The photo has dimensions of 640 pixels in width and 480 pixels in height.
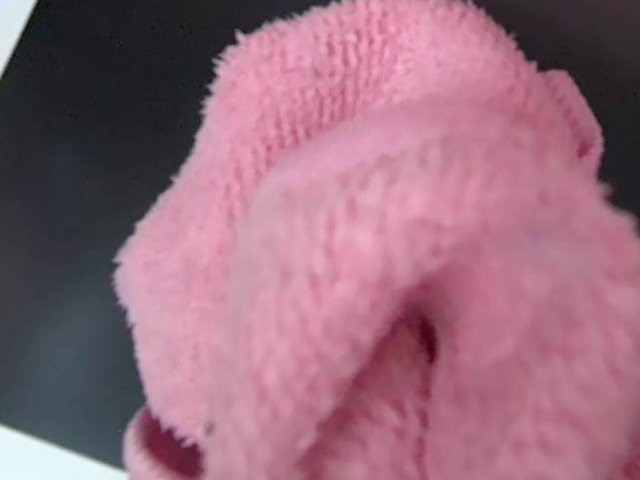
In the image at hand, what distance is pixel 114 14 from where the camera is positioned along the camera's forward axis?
0.15 metres

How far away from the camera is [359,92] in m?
0.09

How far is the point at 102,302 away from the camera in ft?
0.45

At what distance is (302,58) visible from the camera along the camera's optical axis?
94 mm

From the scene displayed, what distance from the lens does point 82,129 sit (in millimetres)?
143

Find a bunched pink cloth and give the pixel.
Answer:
[408,303]

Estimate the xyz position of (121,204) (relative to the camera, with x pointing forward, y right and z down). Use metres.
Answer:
(0.138, -0.038, -0.008)

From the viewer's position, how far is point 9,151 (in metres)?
0.15

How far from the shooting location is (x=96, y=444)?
0.431 feet

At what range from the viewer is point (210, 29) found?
141mm

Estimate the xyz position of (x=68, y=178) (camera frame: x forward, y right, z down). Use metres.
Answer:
(0.142, -0.049, -0.013)
